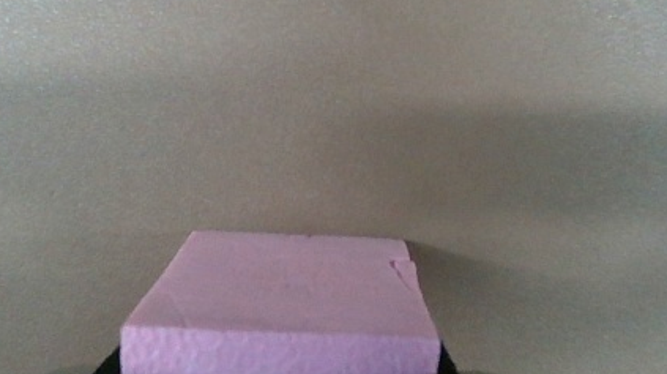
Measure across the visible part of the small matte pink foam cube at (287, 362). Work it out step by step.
Real size ≈ 5.9 cm
Endpoints: (122, 362), (437, 362)
Size in the image = 437 - 122 = 315 px
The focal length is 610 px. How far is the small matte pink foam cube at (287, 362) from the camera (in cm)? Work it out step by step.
Distance from the camera = focal length * real size / size in the image = 610 * 5.9 / 315 = 11.4 cm
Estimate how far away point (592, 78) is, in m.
0.168
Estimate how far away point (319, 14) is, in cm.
16.5
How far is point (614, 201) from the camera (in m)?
0.171
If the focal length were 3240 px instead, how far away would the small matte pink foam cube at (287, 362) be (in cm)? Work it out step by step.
Distance from the camera = focal length * real size / size in the image = 3240 * 5.9 / 315 = 60.7 cm
